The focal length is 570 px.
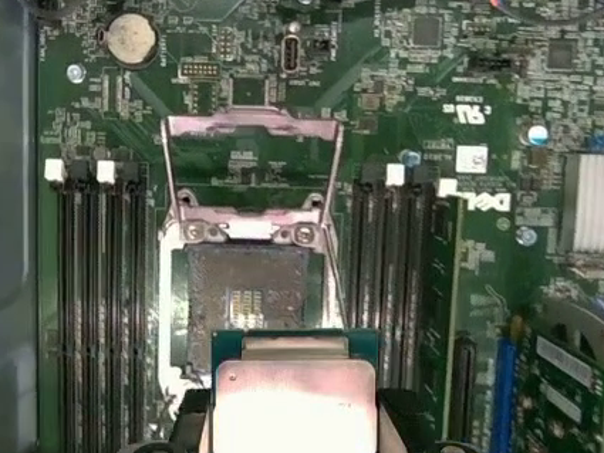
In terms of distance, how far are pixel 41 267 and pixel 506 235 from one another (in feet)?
0.66

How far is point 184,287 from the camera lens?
242 mm

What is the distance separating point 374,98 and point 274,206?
0.203 feet

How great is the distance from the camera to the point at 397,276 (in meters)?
0.25

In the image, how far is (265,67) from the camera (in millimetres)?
234

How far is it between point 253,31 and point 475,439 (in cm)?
20.6

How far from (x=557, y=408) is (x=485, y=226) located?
77 mm

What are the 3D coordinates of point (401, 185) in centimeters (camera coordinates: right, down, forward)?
(4.0, -1.7, 23.3)

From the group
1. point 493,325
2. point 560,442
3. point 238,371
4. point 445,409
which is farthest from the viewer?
point 493,325

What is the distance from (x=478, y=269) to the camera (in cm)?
25.4

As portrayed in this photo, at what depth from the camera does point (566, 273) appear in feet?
0.85

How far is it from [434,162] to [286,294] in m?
0.09

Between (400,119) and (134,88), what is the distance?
11.3 cm

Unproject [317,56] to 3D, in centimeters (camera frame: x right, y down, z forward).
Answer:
(0.7, -7.2, 23.4)

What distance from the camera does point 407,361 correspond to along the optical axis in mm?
255

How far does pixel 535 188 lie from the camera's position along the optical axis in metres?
0.25

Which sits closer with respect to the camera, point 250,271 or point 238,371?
point 238,371

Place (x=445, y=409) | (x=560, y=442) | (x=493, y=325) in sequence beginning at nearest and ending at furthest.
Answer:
(x=560, y=442) < (x=445, y=409) < (x=493, y=325)

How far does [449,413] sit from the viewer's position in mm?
260

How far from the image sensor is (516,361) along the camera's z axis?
24.8 centimetres

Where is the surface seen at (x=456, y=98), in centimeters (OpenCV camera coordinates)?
(6.6, -5.5, 24.2)

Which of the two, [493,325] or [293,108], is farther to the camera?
[493,325]
